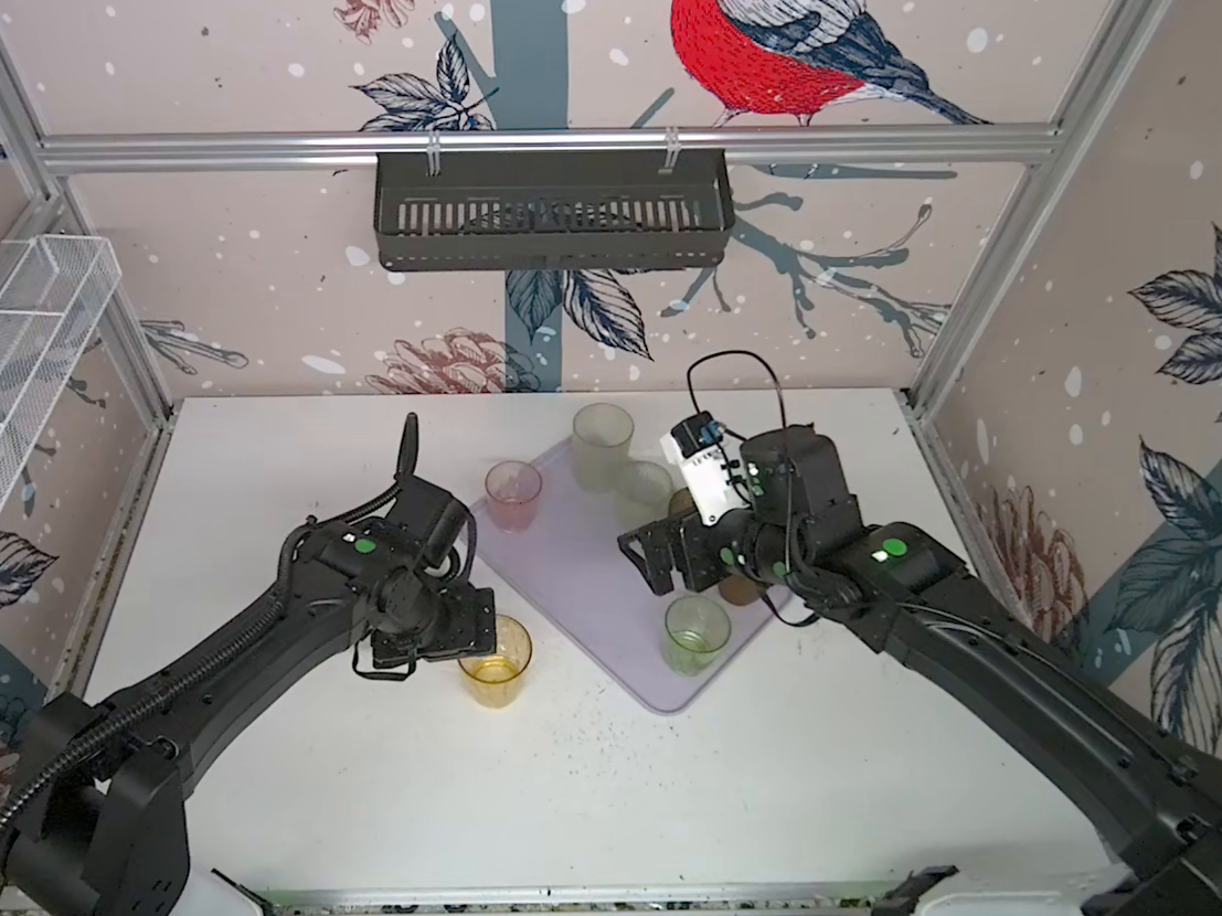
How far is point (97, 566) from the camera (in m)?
1.10
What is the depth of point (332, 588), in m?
0.57
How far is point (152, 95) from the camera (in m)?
0.92
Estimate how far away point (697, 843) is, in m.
0.82
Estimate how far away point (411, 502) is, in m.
0.68
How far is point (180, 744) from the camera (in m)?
0.45
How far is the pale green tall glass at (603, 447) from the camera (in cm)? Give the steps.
Real size ≈ 12.8 cm
Edges: (603, 401), (603, 493)
Apparent size = 493 - 401 = 92 px
Focal length ≈ 800 px
Distance = focal length × real size / apparent size = 800 × 12.8 / 92 = 111.3 cm
